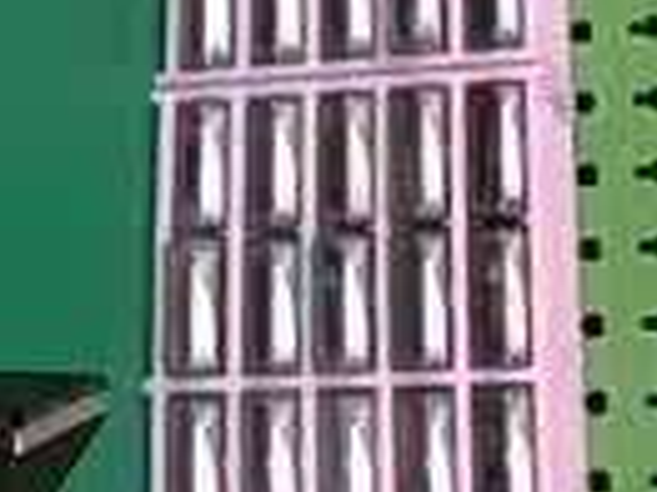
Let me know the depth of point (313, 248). 0.610 m.
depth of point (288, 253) 0.615 m.
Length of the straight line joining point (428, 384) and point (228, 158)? 0.169 m.
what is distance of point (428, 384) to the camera 0.583 m.
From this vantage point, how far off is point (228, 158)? 0.629 m.
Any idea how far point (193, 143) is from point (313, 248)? 0.095 m.
